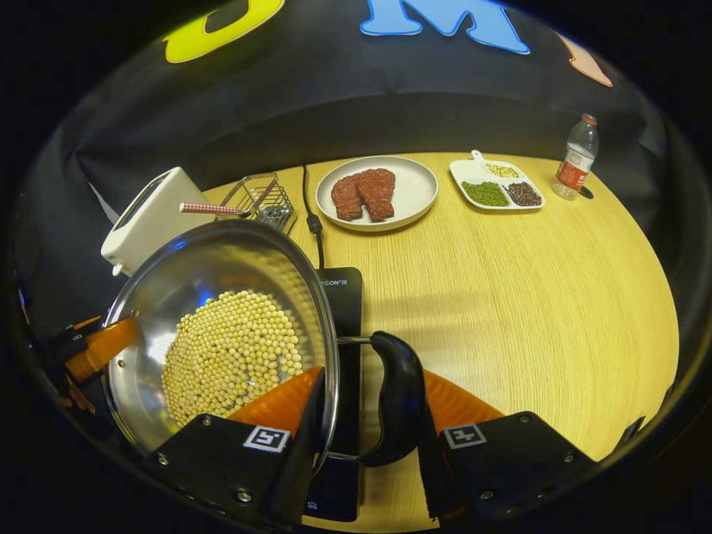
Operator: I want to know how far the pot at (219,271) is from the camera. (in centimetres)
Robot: 20.5 centimetres
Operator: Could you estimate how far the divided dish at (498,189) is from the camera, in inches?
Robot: 13.7 inches
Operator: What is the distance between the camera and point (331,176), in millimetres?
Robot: 413 millimetres
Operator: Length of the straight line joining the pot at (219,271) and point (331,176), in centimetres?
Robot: 29.7 centimetres
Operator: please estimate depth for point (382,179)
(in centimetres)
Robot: 39.0 centimetres
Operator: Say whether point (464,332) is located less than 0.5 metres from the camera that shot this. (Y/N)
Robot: Y
